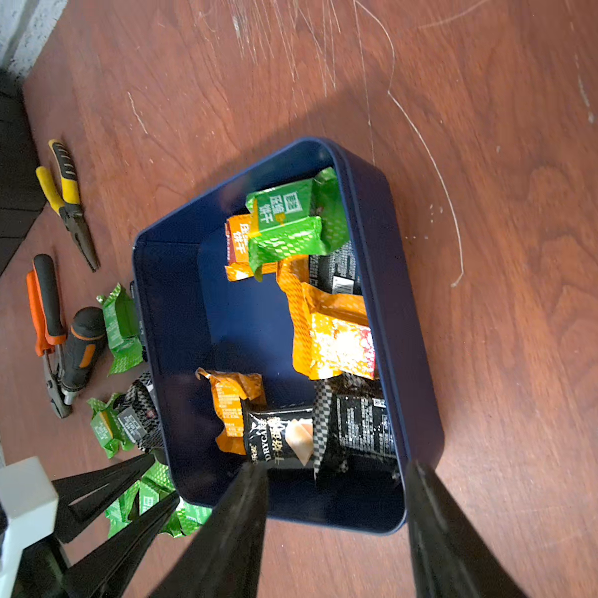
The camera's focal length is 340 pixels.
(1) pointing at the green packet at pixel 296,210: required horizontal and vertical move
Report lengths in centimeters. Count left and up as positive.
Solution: [3, 4]
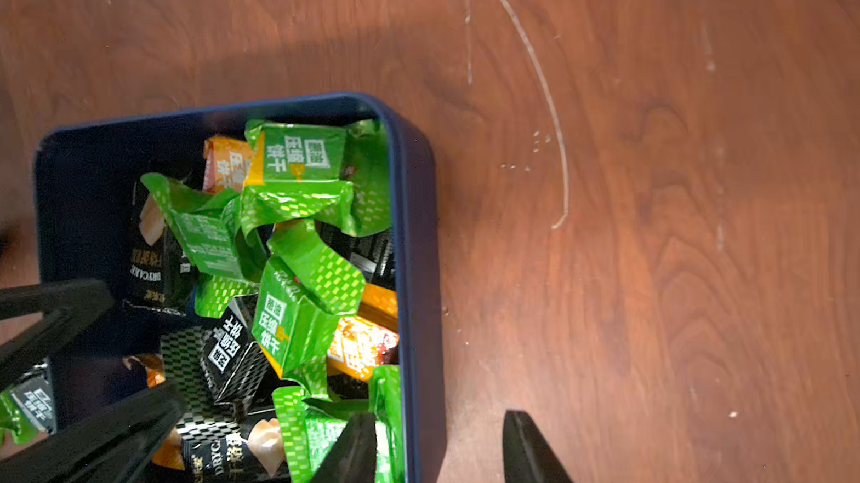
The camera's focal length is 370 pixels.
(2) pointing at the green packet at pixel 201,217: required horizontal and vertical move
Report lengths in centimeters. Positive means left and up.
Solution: [12, 1]
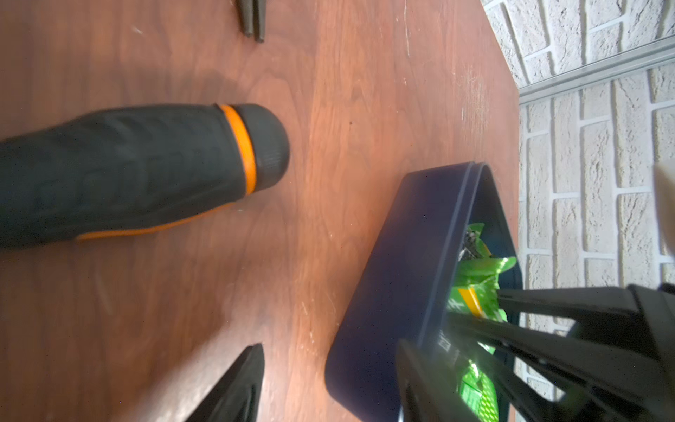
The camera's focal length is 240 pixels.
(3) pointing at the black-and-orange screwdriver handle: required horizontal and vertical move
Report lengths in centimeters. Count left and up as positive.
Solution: [5, 7]
